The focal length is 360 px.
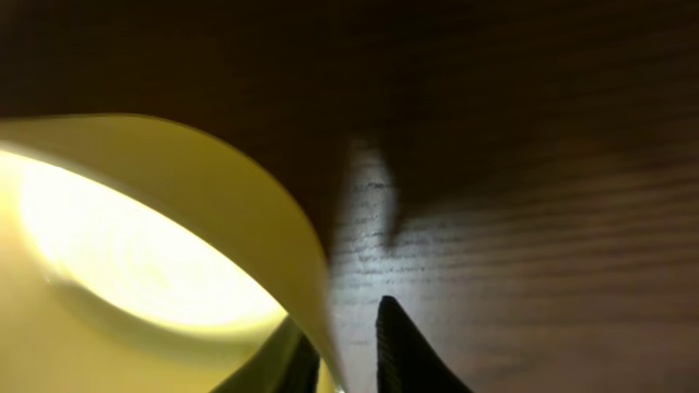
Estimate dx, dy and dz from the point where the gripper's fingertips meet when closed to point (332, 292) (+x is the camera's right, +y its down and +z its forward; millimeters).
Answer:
(-4, -5, 15)

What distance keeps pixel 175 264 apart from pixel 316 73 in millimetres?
69

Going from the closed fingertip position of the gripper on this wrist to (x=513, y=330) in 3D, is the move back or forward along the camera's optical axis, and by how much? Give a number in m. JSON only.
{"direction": "forward", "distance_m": 0.017}

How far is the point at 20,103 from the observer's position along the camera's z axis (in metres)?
0.089

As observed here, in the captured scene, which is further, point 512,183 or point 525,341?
point 525,341

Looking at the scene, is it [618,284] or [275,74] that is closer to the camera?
[275,74]

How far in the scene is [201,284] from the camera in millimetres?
107

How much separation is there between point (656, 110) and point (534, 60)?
30mm

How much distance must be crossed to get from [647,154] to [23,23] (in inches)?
5.79

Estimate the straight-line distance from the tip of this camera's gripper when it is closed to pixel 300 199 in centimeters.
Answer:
3.6

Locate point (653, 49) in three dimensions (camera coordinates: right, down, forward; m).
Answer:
(0.063, -0.030, 0.072)

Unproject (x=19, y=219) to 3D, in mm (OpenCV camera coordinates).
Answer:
(-95, 7, 102)

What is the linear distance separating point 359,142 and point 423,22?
0.097 ft

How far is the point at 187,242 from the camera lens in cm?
10.0

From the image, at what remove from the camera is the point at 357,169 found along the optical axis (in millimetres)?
90

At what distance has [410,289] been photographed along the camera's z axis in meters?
0.107

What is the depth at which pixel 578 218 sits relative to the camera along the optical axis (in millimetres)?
92

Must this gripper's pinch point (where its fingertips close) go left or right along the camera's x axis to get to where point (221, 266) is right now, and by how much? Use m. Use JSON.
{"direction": "left", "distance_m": 0.036}

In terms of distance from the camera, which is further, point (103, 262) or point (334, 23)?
point (103, 262)

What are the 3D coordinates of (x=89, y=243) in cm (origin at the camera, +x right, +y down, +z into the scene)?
(-7.5, 1.4, 10.3)

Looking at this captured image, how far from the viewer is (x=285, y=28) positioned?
7.6 cm

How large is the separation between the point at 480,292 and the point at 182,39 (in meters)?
0.103

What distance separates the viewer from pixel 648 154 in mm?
82

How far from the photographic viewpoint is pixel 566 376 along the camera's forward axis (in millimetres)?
121
